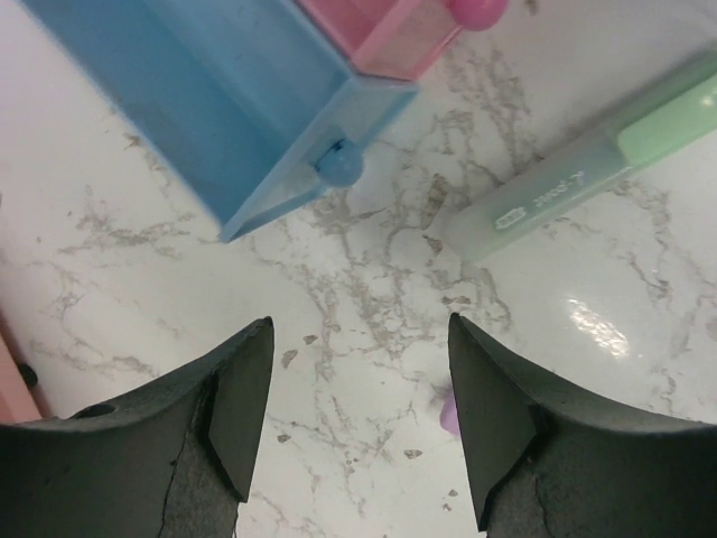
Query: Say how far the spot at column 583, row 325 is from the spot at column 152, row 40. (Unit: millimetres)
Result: 232 millimetres
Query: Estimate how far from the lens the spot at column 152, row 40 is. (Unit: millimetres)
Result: 192 millimetres
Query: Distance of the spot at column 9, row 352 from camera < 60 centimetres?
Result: Yes
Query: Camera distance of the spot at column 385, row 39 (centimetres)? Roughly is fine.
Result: 12 centimetres
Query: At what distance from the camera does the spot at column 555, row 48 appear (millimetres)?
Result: 171 millimetres
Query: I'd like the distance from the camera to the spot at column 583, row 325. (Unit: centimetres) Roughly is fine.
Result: 20 centimetres
